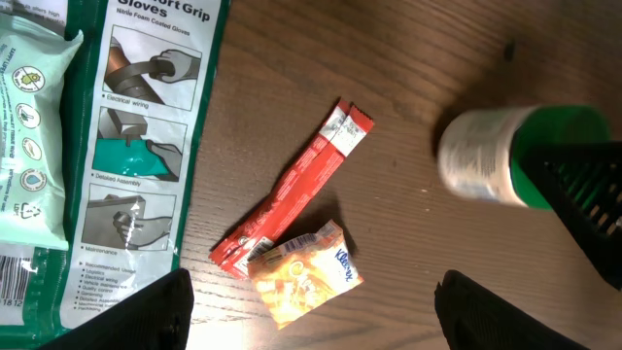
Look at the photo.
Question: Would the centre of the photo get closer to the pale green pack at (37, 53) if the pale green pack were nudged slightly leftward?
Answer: No

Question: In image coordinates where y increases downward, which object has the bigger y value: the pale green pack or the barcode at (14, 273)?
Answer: The barcode

